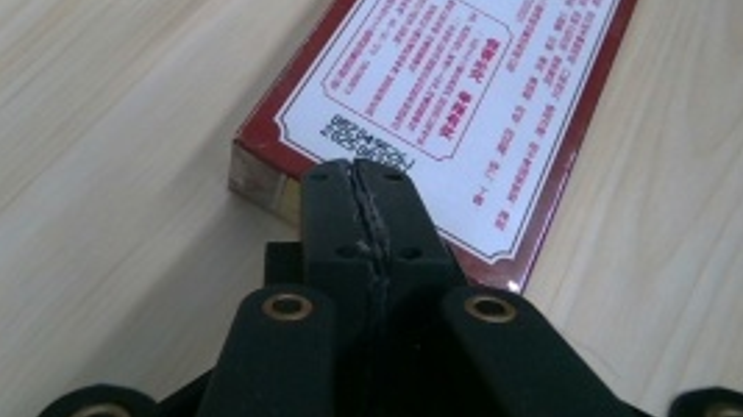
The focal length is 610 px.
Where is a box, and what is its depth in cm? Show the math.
Pixel: (446, 70)
Edge pixels: (335, 1), (594, 104)
Span in the image = √((594 − 335)² + (104 − 1)²) = 279 px
Physical span ≈ 6.3 cm
Distance = focal length × physical span / span in the image = 610 × 6.3 / 279 = 13.8 cm
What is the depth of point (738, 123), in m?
0.164
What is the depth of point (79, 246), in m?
0.122
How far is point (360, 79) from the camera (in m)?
0.128
